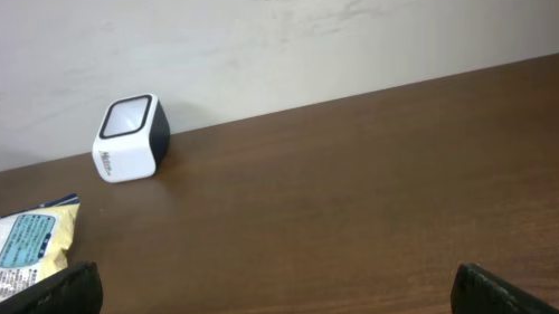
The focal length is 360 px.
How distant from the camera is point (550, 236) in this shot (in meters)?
0.294

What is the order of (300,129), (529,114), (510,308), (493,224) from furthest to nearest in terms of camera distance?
(300,129) > (529,114) > (493,224) > (510,308)

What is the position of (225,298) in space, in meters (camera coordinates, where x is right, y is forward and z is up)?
(-0.046, 0.313, -0.121)

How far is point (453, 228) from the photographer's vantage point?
32.4 cm

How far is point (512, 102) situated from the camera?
487 mm

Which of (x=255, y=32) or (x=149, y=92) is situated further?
(x=149, y=92)

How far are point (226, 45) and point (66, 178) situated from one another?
342 millimetres

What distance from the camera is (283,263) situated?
33.3 centimetres

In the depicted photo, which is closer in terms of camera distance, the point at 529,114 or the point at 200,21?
the point at 529,114

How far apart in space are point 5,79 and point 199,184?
16.24 inches

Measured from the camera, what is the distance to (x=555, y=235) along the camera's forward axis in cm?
29.4

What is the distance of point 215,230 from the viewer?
395mm

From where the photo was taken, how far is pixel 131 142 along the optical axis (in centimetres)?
50.7

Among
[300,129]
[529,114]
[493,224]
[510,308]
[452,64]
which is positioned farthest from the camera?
[452,64]

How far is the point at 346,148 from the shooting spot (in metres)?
0.482

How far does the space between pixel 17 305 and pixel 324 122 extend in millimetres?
514

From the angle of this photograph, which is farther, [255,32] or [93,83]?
[93,83]

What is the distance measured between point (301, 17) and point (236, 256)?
38.0 cm

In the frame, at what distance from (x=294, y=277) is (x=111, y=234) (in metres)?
0.242

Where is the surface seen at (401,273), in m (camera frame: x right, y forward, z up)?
(0.099, 0.296, -0.094)

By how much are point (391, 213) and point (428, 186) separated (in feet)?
0.187

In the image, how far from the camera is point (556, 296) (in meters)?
0.251

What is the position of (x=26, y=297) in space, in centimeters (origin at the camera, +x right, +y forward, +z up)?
(-5.0, 7.1, -2.8)
